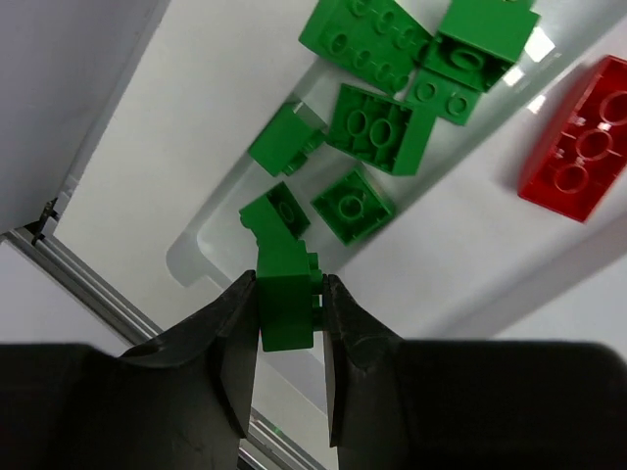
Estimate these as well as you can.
**Question:** A bar sliding in from the right side of the image would reach which one last, the red lego at (578, 159) or the green lego at (354, 208)?
**Answer:** The green lego.

**Question:** Which side of the green lego at (354, 208), right or left from the camera's view, can a gripper come in from sideways with no risk of bumping the red lego at (578, 159)?
**Answer:** Left.

